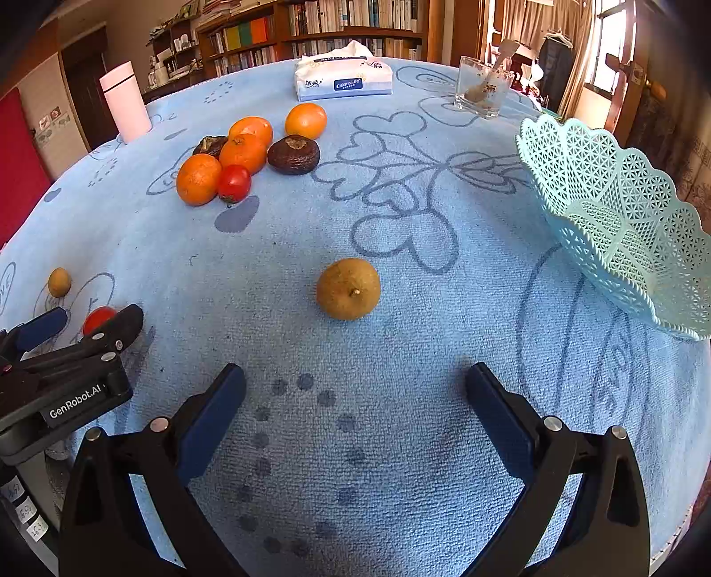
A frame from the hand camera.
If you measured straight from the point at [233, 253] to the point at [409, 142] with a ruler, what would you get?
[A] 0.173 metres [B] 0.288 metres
A
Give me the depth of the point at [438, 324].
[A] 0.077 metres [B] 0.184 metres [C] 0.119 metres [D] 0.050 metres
C
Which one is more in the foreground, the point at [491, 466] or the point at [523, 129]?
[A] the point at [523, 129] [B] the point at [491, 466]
B
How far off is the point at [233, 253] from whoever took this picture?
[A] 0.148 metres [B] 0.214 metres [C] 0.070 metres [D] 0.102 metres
A
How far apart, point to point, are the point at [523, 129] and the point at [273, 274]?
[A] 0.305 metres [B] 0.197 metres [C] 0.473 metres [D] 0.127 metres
B
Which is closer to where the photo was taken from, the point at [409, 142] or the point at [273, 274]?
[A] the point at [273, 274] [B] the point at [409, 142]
A
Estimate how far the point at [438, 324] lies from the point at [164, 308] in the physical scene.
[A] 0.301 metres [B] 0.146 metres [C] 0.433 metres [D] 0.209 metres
B
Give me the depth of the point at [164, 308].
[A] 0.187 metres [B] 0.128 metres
B
